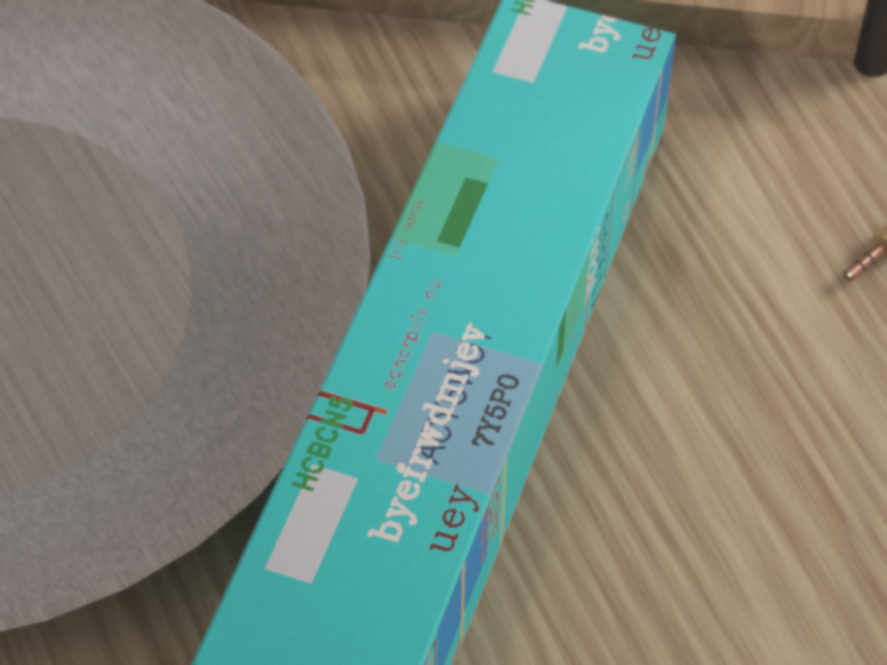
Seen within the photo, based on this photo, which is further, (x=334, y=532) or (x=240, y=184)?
(x=240, y=184)

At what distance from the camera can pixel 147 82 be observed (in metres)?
0.585

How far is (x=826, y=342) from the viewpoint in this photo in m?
0.551

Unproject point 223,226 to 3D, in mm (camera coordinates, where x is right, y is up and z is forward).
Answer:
(-55, 27, 562)

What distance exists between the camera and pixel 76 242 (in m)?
0.564

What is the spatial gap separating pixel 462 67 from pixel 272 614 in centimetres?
19.5

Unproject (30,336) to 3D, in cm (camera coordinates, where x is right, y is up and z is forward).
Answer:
(-10.1, -0.1, 54.7)

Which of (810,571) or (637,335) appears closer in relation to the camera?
(810,571)

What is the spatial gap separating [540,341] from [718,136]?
113 millimetres

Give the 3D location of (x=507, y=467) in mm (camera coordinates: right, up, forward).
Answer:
(14, -30, 493)

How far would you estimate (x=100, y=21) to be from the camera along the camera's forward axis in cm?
59.3

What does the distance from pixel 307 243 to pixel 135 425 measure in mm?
62

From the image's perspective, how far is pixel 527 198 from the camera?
530 millimetres

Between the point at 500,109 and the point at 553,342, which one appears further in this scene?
the point at 500,109

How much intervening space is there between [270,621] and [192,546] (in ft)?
0.125

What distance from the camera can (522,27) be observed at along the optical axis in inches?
22.12

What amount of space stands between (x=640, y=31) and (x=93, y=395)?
0.164 meters

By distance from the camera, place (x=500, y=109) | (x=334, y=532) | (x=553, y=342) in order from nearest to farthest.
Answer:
(x=334, y=532), (x=553, y=342), (x=500, y=109)

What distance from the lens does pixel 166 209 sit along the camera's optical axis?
0.570m

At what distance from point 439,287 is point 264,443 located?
2.13 inches

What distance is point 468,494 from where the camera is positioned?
482mm

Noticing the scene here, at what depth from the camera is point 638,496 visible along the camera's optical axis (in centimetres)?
52.5

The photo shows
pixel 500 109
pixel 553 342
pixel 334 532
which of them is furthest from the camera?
pixel 500 109
